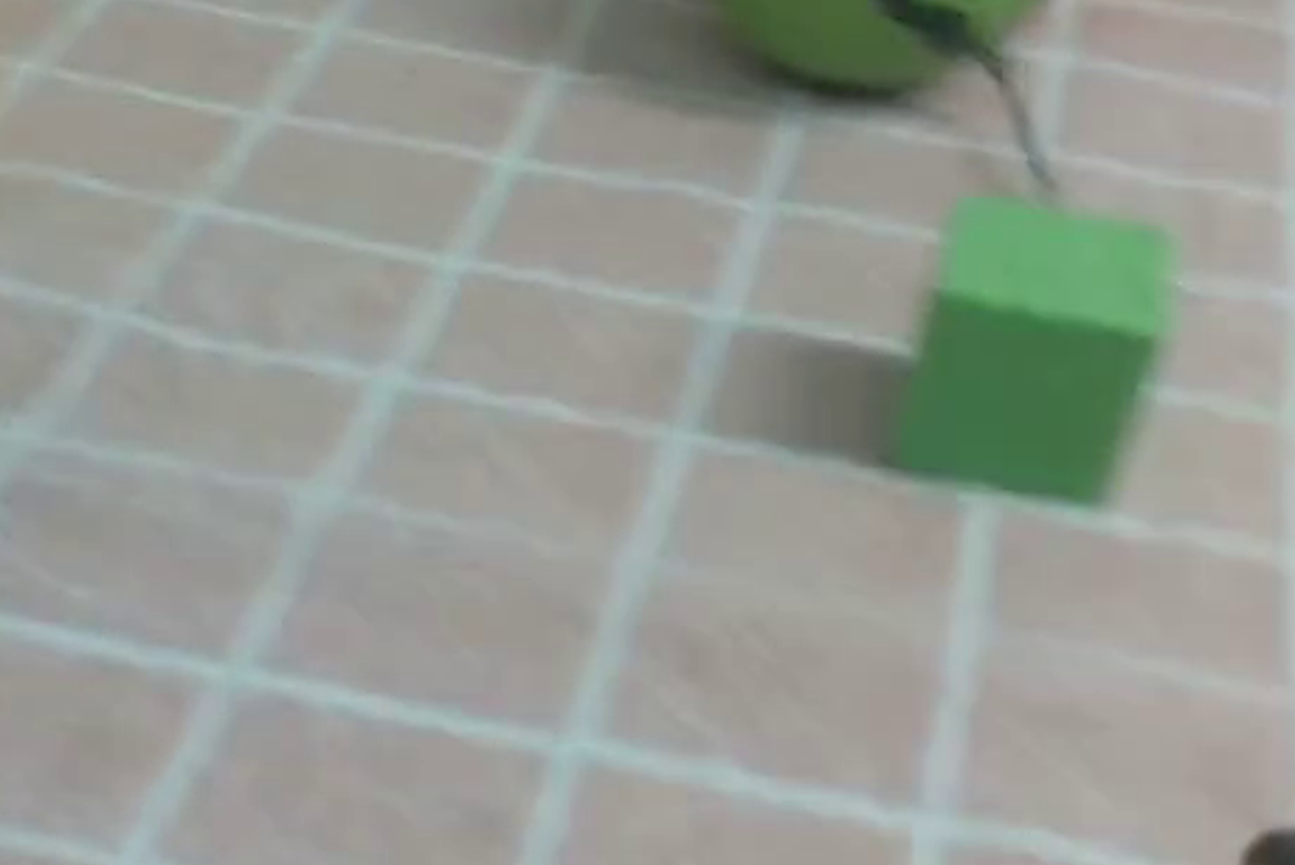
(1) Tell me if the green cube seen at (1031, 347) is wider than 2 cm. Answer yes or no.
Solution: yes
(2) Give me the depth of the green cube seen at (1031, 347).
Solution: roughly 38.3 cm
